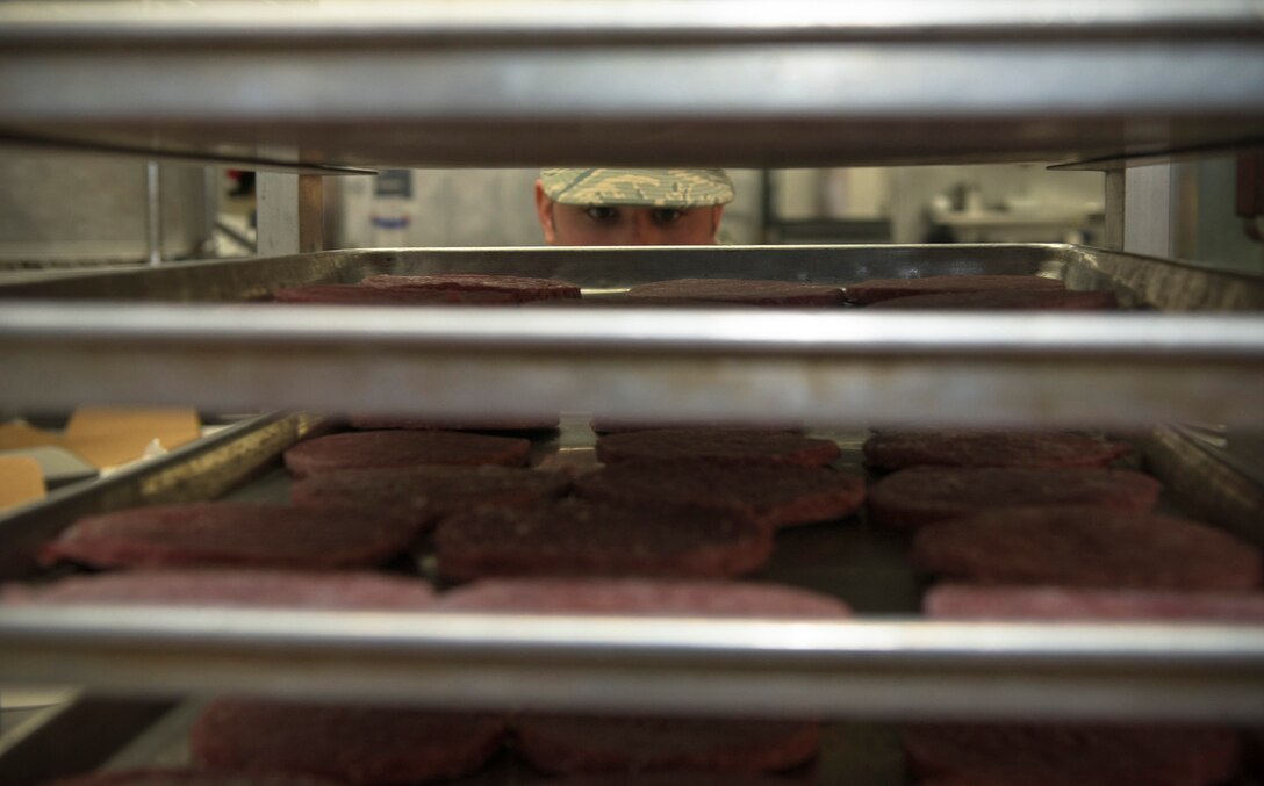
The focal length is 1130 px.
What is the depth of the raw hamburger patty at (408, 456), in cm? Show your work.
Edges: (283, 456), (530, 443)
Actual size ≈ 11.7 cm
Size in pixels = √((530 − 283)² + (456 − 443)²) = 247 px
Depth = focal length × actual size ÷ size in pixels = 1130 × 11.7 ÷ 247 = 53.5 cm
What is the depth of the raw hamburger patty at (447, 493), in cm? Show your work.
Edges: (290, 491), (566, 490)
Actual size ≈ 11.3 cm
Size in pixels = √((566 − 290)² + (491 − 490)²) = 276 px
Depth = focal length × actual size ÷ size in pixels = 1130 × 11.3 ÷ 276 = 46.3 cm
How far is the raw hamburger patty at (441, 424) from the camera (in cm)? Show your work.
Edges: (349, 422), (558, 424)
Actual size ≈ 11.2 cm
Size in pixels = √((558 − 349)² + (424 − 422)²) = 209 px
Depth = focal length × actual size ÷ size in pixels = 1130 × 11.2 ÷ 209 = 60.6 cm
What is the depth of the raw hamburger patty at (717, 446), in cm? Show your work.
Edges: (596, 444), (838, 447)
Actual size ≈ 11.4 cm
Size in pixels = √((838 − 596)² + (447 − 444)²) = 242 px
Depth = focal length × actual size ÷ size in pixels = 1130 × 11.4 ÷ 242 = 53.2 cm
